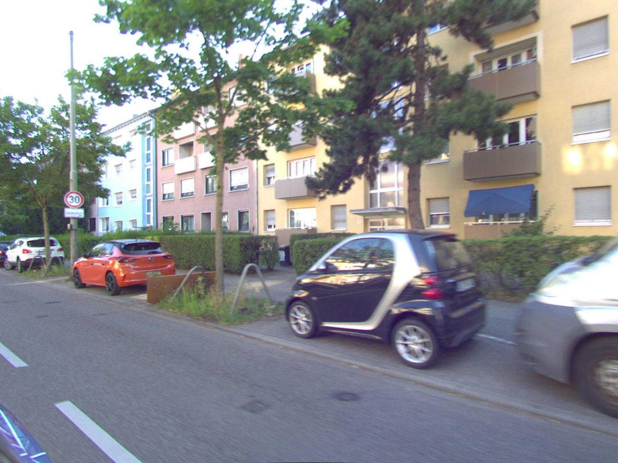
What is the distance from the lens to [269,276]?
13.6m

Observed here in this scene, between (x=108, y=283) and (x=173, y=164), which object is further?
(x=173, y=164)

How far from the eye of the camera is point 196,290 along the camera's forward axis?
350 inches

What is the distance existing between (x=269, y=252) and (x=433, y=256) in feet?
34.7

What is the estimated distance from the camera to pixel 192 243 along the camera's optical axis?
1546cm

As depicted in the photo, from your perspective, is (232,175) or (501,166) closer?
(501,166)

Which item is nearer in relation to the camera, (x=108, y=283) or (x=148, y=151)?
(x=108, y=283)

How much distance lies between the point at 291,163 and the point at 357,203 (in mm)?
5414

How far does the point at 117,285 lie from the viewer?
9.97 m

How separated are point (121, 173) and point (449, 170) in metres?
33.7

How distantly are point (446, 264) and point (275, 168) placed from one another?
19461mm

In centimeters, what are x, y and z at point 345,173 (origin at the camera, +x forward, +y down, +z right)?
(1301, -192, 126)

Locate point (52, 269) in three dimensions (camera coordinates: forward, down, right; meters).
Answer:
(17.21, 1.64, -11.37)

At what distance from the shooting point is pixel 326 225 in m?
20.5

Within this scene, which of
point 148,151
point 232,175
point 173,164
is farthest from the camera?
point 148,151

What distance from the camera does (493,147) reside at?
14.1 metres

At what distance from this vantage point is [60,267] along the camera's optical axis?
1727cm

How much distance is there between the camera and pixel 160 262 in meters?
10.7

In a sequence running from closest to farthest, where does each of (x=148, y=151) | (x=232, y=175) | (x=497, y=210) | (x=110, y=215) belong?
(x=497, y=210), (x=232, y=175), (x=148, y=151), (x=110, y=215)

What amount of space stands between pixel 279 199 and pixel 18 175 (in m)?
11.9

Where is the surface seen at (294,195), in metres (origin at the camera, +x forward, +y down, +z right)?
(20.99, -1.89, -0.78)

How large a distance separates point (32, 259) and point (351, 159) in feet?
51.5

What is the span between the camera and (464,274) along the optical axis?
4489mm
